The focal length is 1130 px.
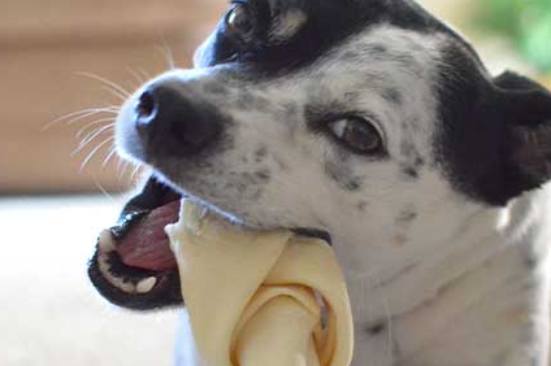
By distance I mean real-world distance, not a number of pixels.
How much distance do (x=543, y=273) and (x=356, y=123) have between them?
35 cm

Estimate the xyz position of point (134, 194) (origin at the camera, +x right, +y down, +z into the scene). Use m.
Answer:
(-0.15, 0.01, 1.21)

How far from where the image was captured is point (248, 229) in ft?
3.47

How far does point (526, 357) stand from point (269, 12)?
477mm

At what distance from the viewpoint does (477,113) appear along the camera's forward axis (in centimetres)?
122

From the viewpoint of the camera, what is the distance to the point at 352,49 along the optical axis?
117cm

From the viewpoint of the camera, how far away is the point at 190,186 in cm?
107

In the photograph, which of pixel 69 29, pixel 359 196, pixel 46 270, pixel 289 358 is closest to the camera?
pixel 289 358

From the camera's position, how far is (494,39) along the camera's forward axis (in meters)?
4.99

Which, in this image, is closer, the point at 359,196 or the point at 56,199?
the point at 359,196

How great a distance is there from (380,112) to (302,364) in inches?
12.0

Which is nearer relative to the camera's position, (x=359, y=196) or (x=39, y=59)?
(x=359, y=196)

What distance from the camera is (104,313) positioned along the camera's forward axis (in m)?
2.15

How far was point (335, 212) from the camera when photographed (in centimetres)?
113

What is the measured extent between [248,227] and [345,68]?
21cm

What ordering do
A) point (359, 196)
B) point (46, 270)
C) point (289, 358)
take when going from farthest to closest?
point (46, 270)
point (359, 196)
point (289, 358)

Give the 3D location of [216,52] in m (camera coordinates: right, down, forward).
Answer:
(-0.07, -0.15, 1.28)

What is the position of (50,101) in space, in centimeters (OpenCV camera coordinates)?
(-70, -25, 352)

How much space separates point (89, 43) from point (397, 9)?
2.41 m

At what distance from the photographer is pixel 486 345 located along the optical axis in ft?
4.15

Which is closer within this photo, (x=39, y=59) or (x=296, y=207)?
(x=296, y=207)

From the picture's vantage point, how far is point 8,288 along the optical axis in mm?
2374

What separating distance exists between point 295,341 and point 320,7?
0.40 meters
